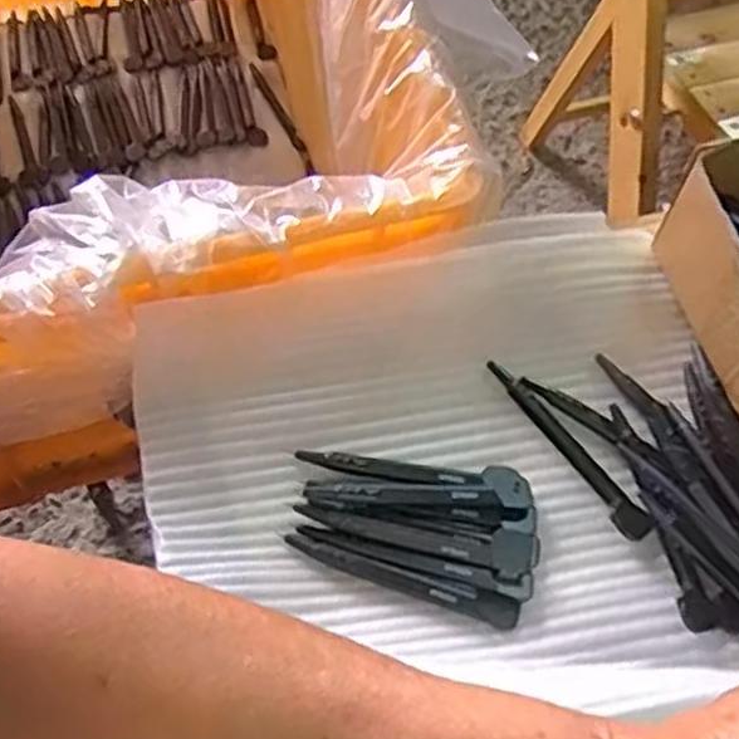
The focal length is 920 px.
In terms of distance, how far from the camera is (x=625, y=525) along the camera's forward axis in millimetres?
413

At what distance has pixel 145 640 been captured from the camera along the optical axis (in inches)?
10.32

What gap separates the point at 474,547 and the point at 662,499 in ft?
0.273

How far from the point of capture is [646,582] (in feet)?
1.328

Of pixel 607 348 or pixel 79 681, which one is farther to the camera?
pixel 607 348

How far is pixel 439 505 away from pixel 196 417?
0.113 metres

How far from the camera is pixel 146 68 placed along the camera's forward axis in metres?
0.768

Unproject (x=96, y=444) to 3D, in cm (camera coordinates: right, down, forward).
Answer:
(-18.6, 5.1, 61.3)

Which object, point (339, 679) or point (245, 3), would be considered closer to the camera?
point (339, 679)

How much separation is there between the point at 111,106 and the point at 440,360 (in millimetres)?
454

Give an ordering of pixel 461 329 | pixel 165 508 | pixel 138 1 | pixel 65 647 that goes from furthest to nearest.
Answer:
pixel 138 1, pixel 461 329, pixel 165 508, pixel 65 647

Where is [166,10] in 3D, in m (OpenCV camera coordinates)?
(-0.185, -0.328, 0.806)

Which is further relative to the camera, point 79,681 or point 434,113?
point 434,113

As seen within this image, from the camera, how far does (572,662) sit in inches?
15.16

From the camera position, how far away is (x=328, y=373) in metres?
0.429

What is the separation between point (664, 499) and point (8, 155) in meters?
0.557

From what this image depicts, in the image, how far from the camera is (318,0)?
1.905 ft

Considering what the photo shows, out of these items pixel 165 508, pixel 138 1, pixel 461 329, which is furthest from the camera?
pixel 138 1

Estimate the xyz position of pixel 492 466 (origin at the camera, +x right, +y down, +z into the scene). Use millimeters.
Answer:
(53, 43, 424)

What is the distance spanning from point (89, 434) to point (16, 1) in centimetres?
44.4

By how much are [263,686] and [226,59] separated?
2.103 feet

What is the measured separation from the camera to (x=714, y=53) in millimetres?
934

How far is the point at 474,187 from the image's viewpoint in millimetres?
460
